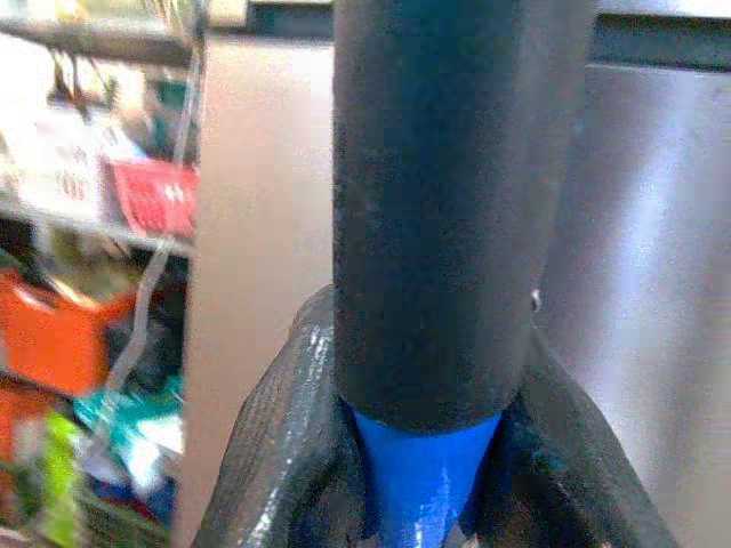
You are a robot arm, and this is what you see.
Give me the depth of pixel (115, 225).
A: 1.657 m B: 0.867 m C: 3.167 m
=> B
Estimate the camera's range to pixel (208, 156).
A: 0.220 m B: 0.468 m C: 0.996 m
=> B
quick check: pixel (249, 417) or pixel (226, 258) closer to cam?
A: pixel (249, 417) B: pixel (226, 258)
=> A
Any idea how far pixel (443, 399) is from pixel (173, 172)?
A: 0.296 m B: 0.417 m C: 0.587 m D: 0.826 m
=> D
Length of the straight line joining pixel (621, 352) and pixel (226, 258)?
A: 0.640 m B: 0.380 m C: 1.078 m D: 1.814 m
=> B
Quick one: depth of pixel (443, 399)?
A: 0.144 m B: 0.055 m C: 0.233 m D: 0.089 m
=> B
